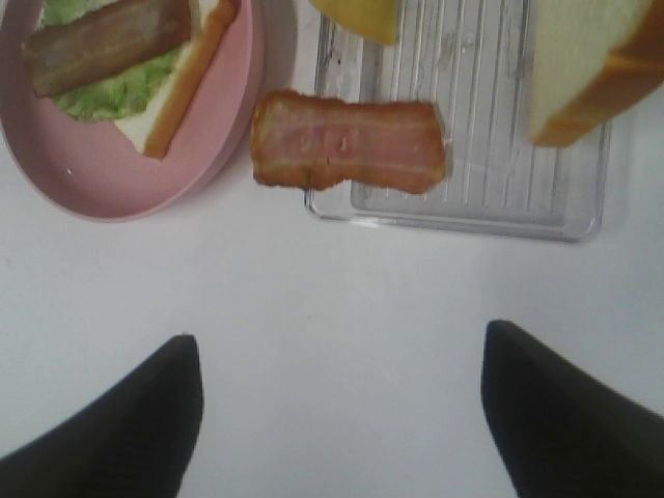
Question: When adding a border on one side to centre the plate seen at (84, 165), which side is left without a border, right or left?
Answer: right

Question: For the part of the plate seen at (84, 165) to be deleted by the crop, which half of the frame should be trimmed off, left or right?
Answer: left

